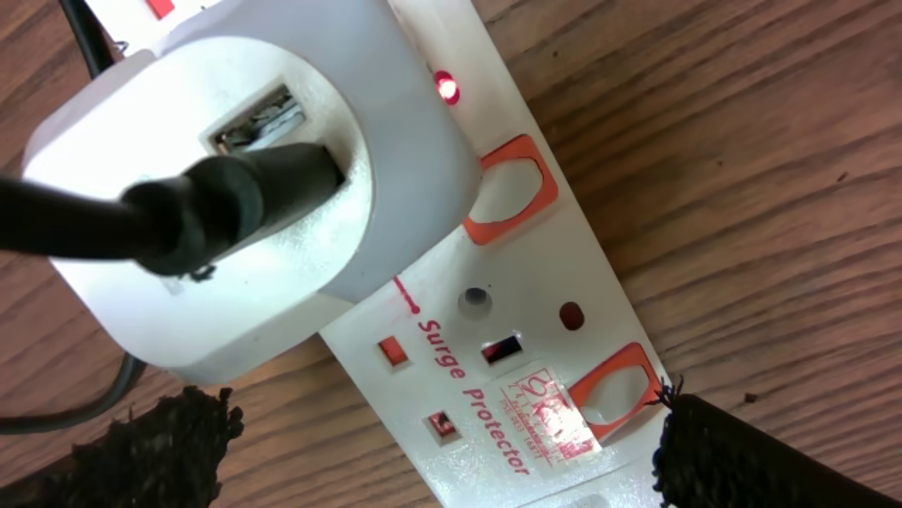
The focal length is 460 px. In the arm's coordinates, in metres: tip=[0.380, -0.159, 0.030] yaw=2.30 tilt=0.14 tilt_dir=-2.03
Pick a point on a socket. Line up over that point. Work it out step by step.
Socket: at (536, 325)
Where the gripper would land: (449, 388)
Gap right in the image ~ 0.020 m
Gap up in the image ~ 0.016 m
Image right, in the arm's axes = (cos(yaw), sin(yaw)) = (cos(2.30), sin(2.30)) = (-0.666, 0.746)
Image up, in the arm's axes = (-sin(yaw), cos(yaw)) = (-0.746, -0.666)
Move = gap right * image right + gap up * image up = 0.020 * (-0.666, 0.746) + 0.016 * (-0.746, -0.666) = (-0.025, 0.004) m
New position = tip + move = (0.380, -0.159) + (-0.025, 0.004) = (0.355, -0.155) m
Distance to move = sqrt((-0.025)**2 + 0.004**2) = 0.025 m
Lined up to begin with (within 0.02 m)? 0.025 >= 0.02, so no
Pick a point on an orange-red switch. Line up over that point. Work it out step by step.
Orange-red switch: at (620, 391)
Where the gripper would land: (449, 388)
Gap right in the image ~ 0.040 m
Gap up in the image ~ -0.001 m
Image right, in the arm's axes = (cos(yaw), sin(yaw)) = (cos(2.30), sin(2.30)) = (-0.666, 0.746)
Image up, in the arm's axes = (-sin(yaw), cos(yaw)) = (-0.746, -0.666)
Move = gap right * image right + gap up * image up = 0.040 * (-0.666, 0.746) + (-0.001) * (-0.746, -0.666) = (-0.026, 0.031) m
New position = tip + move = (0.380, -0.159) + (-0.026, 0.031) = (0.354, -0.128) m
Distance to move = sqrt((-0.026)**2 + 0.031**2) = 0.040 m
Lined up to begin with (within 0.02 m)? 0.040 >= 0.02, so no
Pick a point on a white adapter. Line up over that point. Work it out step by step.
White adapter: at (313, 106)
Where the gripper would land: (449, 388)
Gap right in the image ~ -0.015 m
Gap up in the image ~ 0.061 m
Image right, in the arm's axes = (cos(yaw), sin(yaw)) = (cos(2.30), sin(2.30)) = (-0.666, 0.746)
Image up, in the arm's axes = (-sin(yaw), cos(yaw)) = (-0.746, -0.666)
Move = gap right * image right + gap up * image up = -0.015 * (-0.666, 0.746) + 0.061 * (-0.746, -0.666) = (-0.036, -0.052) m
New position = tip + move = (0.380, -0.159) + (-0.036, -0.052) = (0.344, -0.211) m
Distance to move = sqrt((-0.036)**2 + (-0.052)**2) = 0.063 m
Lined up to begin with (within 0.02 m)? 0.063 >= 0.02, so no
